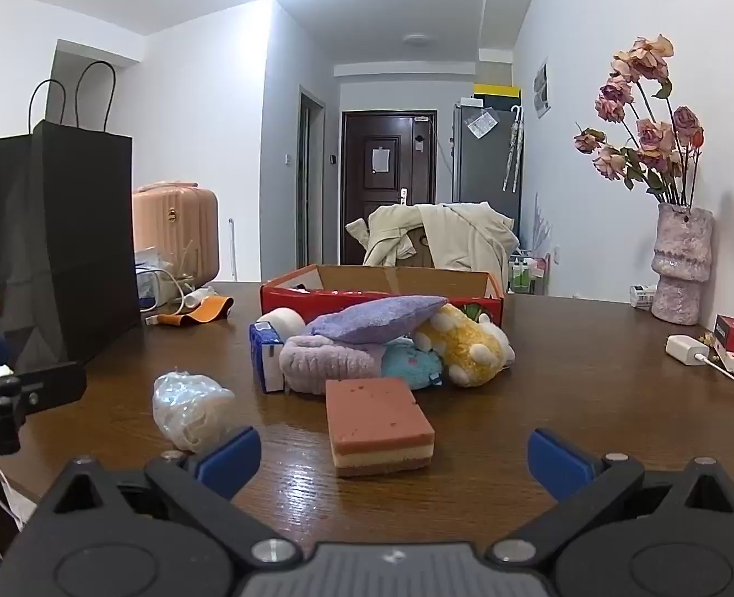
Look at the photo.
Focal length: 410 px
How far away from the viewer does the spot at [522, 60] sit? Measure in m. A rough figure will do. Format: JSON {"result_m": 2.8}
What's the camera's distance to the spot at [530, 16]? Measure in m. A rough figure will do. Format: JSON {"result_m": 2.3}
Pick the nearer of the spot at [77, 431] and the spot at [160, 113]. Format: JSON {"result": "spot at [77, 431]"}
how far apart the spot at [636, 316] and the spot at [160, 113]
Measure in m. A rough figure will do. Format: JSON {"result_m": 3.6}
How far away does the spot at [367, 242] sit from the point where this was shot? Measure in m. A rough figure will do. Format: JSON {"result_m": 1.5}
